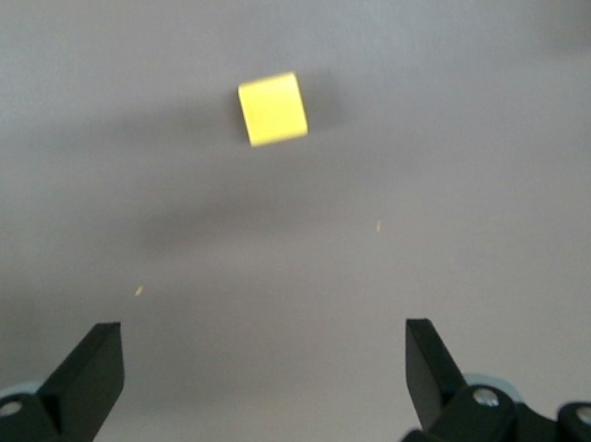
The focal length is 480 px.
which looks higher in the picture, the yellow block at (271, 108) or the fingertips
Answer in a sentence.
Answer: The yellow block at (271, 108) is higher in the picture.
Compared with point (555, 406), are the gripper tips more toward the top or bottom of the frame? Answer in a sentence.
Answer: The gripper tips are closer to the top edge than point (555, 406).
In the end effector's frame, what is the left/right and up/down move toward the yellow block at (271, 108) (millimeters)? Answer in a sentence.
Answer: In gripper coordinates, pointing the fingers straight at the yellow block at (271, 108) calls for a shift of 8mm to the left and 69mm up.
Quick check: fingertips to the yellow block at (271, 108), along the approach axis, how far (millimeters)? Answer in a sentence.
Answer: The approach-axis offset between the TCP and the yellow block at (271, 108) is 247mm.
